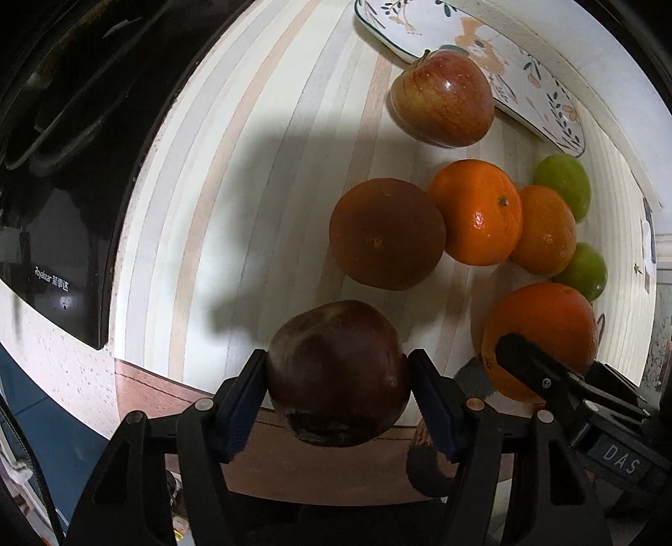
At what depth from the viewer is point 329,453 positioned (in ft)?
0.478

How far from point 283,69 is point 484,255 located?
0.605ft

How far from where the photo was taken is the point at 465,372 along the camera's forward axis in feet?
0.516

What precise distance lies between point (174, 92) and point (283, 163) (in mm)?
118

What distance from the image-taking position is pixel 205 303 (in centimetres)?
13.4

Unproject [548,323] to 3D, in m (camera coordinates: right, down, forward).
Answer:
(0.111, 0.020, 0.101)

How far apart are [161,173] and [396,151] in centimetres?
15.6

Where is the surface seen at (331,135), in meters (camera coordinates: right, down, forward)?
(-0.004, -0.094, 0.142)

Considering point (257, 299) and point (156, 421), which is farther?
point (257, 299)

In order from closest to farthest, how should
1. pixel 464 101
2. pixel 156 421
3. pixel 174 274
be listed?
pixel 156 421 → pixel 464 101 → pixel 174 274

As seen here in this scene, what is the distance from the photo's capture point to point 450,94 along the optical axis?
0.317 ft

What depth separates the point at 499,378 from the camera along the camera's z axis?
12.3 centimetres

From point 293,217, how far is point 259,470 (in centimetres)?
17.0

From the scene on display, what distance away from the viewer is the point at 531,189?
0.414ft

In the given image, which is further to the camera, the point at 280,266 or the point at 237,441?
the point at 280,266

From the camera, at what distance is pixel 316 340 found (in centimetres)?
8.7

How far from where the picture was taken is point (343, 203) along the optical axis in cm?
10.8

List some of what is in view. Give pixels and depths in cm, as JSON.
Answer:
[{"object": "red-yellow apple", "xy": [442, 98], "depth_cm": 10.0}, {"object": "dark red apple", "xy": [338, 373], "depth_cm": 8.3}]
